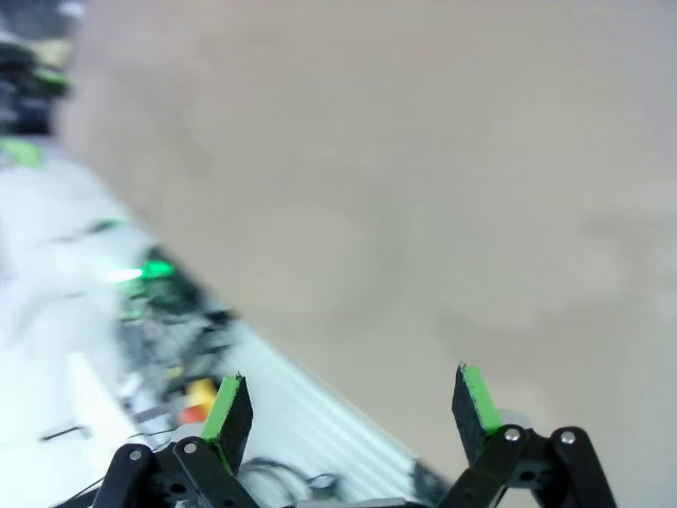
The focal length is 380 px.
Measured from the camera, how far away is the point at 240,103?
13.80 inches

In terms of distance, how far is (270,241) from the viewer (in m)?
0.361

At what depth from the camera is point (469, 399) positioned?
11.4 centimetres

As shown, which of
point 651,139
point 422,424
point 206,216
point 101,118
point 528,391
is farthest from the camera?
point 101,118

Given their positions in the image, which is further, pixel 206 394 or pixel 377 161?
pixel 206 394

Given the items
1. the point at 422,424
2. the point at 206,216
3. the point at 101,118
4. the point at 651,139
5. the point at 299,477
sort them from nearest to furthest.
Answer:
1. the point at 651,139
2. the point at 422,424
3. the point at 206,216
4. the point at 101,118
5. the point at 299,477

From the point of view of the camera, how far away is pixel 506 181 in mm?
244

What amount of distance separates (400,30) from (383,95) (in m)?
0.056

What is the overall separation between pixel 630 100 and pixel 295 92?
27.0cm

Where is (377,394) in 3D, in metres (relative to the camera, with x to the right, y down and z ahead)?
(0.034, 0.117, 0.328)

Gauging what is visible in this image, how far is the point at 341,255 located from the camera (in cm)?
32.3

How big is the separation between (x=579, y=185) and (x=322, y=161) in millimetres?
203

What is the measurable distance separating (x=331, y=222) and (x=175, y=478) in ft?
0.849

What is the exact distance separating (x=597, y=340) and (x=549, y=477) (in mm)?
189

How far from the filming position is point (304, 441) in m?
0.578

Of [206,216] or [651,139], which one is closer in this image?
[651,139]

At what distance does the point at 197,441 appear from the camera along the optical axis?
90 mm

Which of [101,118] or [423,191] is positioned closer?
[423,191]

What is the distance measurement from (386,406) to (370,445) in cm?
22.8

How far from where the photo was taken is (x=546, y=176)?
0.751 feet

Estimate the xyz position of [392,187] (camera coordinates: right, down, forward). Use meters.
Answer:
(0.042, -0.058, 0.288)

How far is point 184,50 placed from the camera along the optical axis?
0.381 meters

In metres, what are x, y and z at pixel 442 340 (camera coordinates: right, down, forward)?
(0.081, 0.060, 0.288)
